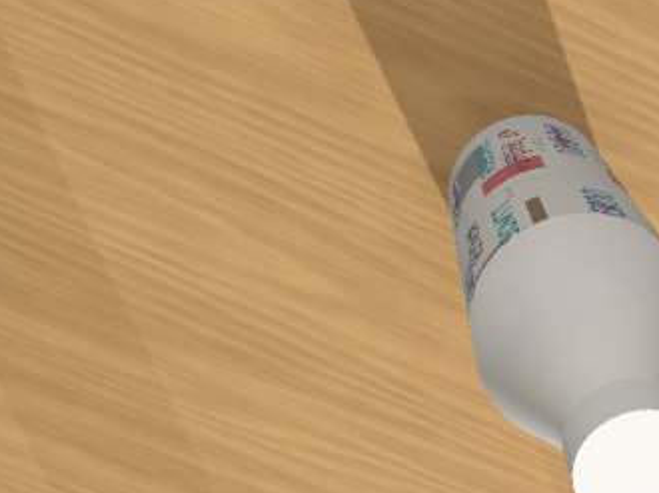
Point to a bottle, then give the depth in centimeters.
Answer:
(582,320), 22.6 centimeters

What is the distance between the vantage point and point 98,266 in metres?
0.398

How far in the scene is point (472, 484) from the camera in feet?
1.396

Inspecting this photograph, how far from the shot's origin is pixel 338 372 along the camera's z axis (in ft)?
1.342

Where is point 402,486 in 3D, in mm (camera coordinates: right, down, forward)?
(32, 106, 428)

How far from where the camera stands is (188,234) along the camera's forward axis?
390 mm

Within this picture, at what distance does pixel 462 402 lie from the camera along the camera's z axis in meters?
0.411

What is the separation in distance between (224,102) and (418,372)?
0.138 meters

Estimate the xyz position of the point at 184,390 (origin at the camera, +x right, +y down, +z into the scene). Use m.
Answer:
(-0.062, 0.061, 0.417)

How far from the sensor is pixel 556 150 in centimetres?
31.7

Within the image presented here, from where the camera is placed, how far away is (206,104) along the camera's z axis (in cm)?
37.1

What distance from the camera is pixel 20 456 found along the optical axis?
1.423 ft
